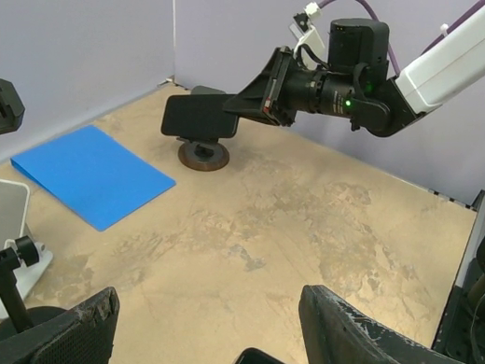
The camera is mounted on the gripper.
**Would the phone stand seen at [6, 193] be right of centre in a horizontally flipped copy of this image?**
yes

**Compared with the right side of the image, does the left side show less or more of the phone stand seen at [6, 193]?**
more

